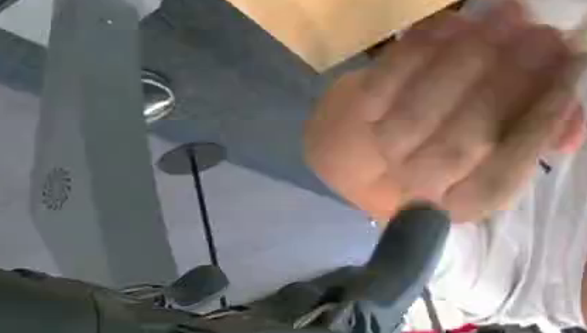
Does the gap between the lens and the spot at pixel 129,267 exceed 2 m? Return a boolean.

false

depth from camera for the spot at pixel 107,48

It's roughly 140.1 cm from the lens.

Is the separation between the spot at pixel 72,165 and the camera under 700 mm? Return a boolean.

false

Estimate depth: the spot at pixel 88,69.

The spot at pixel 88,69 sits about 132.4 cm away.

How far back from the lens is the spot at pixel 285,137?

Depth: 262.8 cm.

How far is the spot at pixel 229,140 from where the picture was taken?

Somewhere near 249.3 cm.

